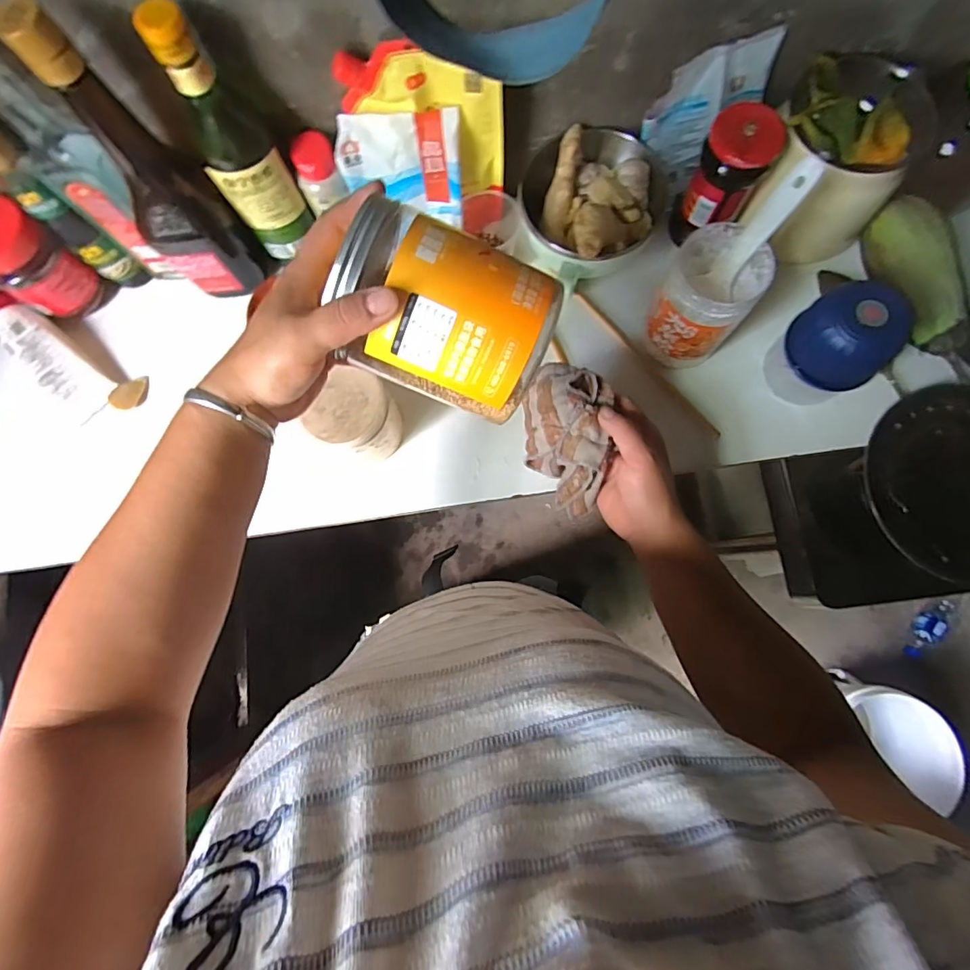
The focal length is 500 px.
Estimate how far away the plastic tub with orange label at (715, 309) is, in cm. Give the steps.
Edges: (766, 243), (667, 366)
Physical size ≈ 15.7 cm
Apparent size = sqrt((766 - 667)^2 + (366 - 243)^2) = 158 px
Distance = focal length * physical size / apparent size = 500 * 15.7 / 158 = 49.7 cm
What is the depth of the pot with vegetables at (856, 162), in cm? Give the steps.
Edges: (917, 68), (774, 254)
Physical size ≈ 23.5 cm
Apparent size = sqrt((917 - 774)^2 + (254 - 68)^2) = 235 px
Distance = focal length * physical size / apparent size = 500 * 23.5 / 235 = 50.0 cm
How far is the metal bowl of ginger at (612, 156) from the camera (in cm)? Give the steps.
Edges: (574, 123), (574, 290)
Physical size ≈ 17.4 cm
Apparent size = 290 - 123 = 167 px
Distance = focal length * physical size / apparent size = 500 * 17.4 / 167 = 52.1 cm
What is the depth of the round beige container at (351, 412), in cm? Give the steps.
Edges: (319, 392), (401, 444)
Physical size ≈ 9.6 cm
Apparent size = sqrt((401 - 319)^2 + (444 - 392)^2) = 97 px
Distance = focal length * physical size / apparent size = 500 * 9.6 / 97 = 49.5 cm
